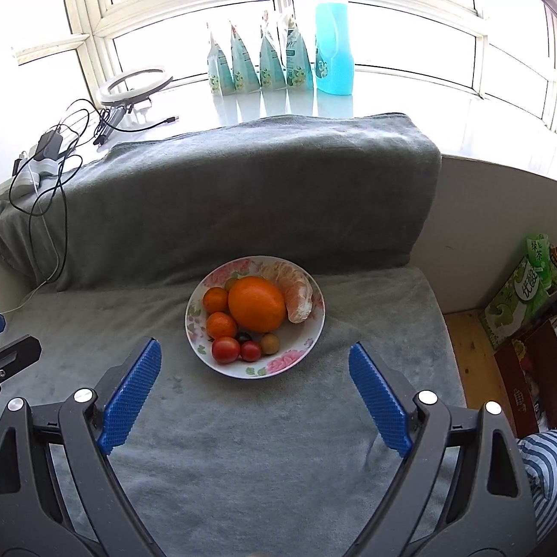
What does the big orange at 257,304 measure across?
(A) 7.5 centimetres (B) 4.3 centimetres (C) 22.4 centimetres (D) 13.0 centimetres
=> A
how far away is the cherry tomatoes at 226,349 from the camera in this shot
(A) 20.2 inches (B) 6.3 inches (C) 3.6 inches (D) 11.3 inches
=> D
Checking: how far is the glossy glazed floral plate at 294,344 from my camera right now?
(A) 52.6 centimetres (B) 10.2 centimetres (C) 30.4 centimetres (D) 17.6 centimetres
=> C
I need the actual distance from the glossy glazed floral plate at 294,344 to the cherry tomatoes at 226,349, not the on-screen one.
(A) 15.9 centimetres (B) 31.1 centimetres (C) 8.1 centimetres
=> C
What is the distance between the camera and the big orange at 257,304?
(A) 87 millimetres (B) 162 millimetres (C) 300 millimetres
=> C
